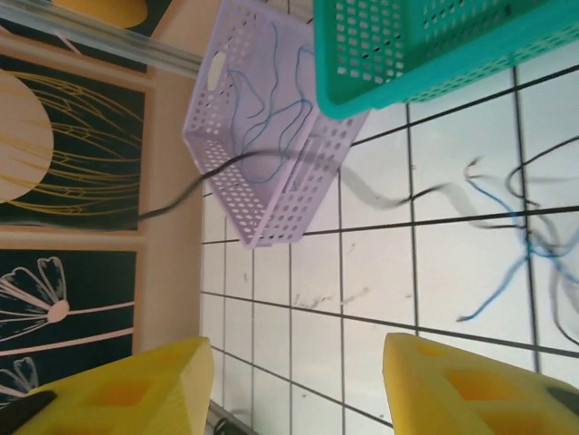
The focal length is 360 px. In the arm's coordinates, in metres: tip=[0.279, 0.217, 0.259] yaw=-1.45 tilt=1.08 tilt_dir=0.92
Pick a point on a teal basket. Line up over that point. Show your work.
Teal basket: at (407, 46)
Where the gripper would land: right of the picture
Error right in the picture ≈ -0.104 m
Error up in the picture ≈ 0.253 m
Picture right, in the arm's axes = (cos(yaw), sin(yaw)) = (cos(-1.45), sin(-1.45)) = (0.121, -0.993)
Picture up, in the arm's axes = (-sin(yaw), cos(yaw)) = (0.993, 0.121)
Move = error right × picture right + error up × picture up = -0.104 × (0.121, -0.993) + 0.253 × (0.993, 0.121) = (0.239, 0.134) m
Goal = tip + move = (0.279, 0.217) + (0.239, 0.134) = (0.518, 0.351) m
Length of the move = √(0.239² + 0.134²) = 0.274 m
Lined up before moving (within 0.02 m)? 0.274 ≥ 0.02, so no
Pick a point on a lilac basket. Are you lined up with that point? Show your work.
Lilac basket: at (289, 194)
Where the gripper would land: right of the picture
Error right in the picture ≈ -0.242 m
Error up in the picture ≈ 0.126 m
Picture right, in the arm's axes = (cos(yaw), sin(yaw)) = (cos(-1.45), sin(-1.45)) = (0.121, -0.993)
Picture up, in the arm's axes = (-sin(yaw), cos(yaw)) = (0.993, 0.121)
Move = error right × picture right + error up × picture up = -0.242 × (0.121, -0.993) + 0.126 × (0.993, 0.121) = (0.096, 0.256) m
Goal = tip + move = (0.279, 0.217) + (0.096, 0.256) = (0.375, 0.473) m
Length of the move = √(0.096² + 0.256²) = 0.273 m
Lined up (within 0.02 m)? 0.273 ≥ 0.02, so no
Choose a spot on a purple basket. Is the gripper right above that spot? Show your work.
Purple basket: at (272, 204)
Where the gripper would land: right of the picture
Error right in the picture ≈ -0.249 m
Error up in the picture ≈ 0.114 m
Picture right, in the arm's axes = (cos(yaw), sin(yaw)) = (cos(-1.45), sin(-1.45)) = (0.121, -0.993)
Picture up, in the arm's axes = (-sin(yaw), cos(yaw)) = (0.993, 0.121)
Move = error right × picture right + error up × picture up = -0.249 × (0.121, -0.993) + 0.114 × (0.993, 0.121) = (0.083, 0.261) m
Goal = tip + move = (0.279, 0.217) + (0.083, 0.261) = (0.362, 0.478) m
Length of the move = √(0.083² + 0.261²) = 0.274 m
Lined up (within 0.02 m)? 0.274 ≥ 0.02, so no
